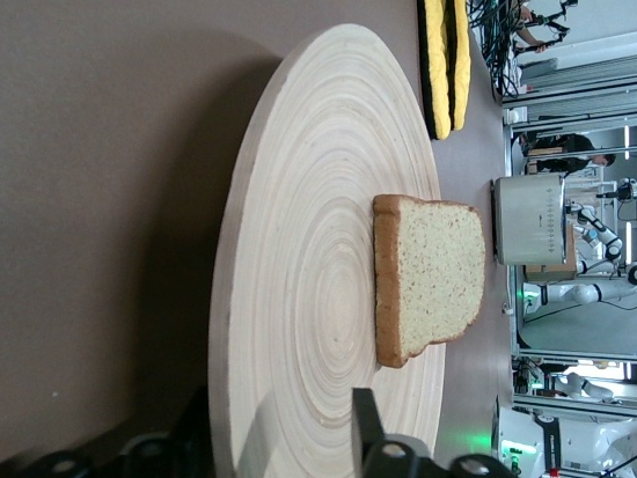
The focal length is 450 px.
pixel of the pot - not visible
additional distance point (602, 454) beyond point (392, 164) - 71.4 cm
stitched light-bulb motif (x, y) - no stitched light-bulb motif in this image
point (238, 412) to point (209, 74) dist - 12.9 cm
